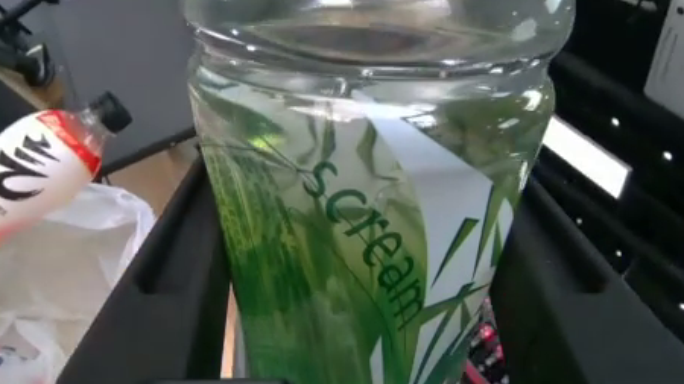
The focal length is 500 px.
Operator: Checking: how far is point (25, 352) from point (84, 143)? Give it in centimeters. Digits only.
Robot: 18.0
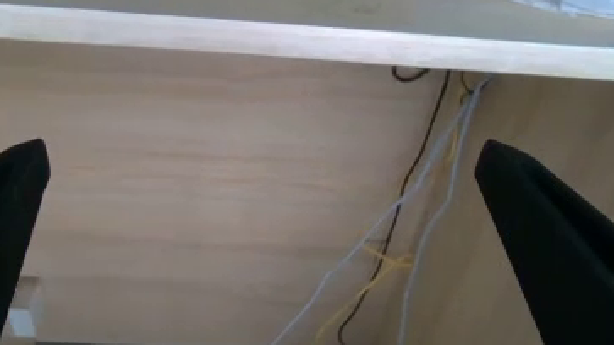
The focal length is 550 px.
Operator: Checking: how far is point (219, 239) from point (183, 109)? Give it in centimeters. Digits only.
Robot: 30.0
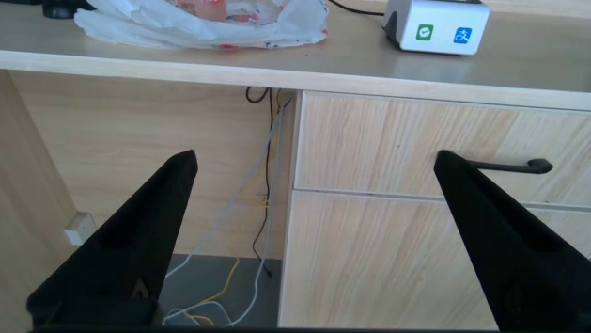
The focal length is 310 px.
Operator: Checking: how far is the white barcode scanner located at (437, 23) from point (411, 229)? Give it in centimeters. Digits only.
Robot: 26.8
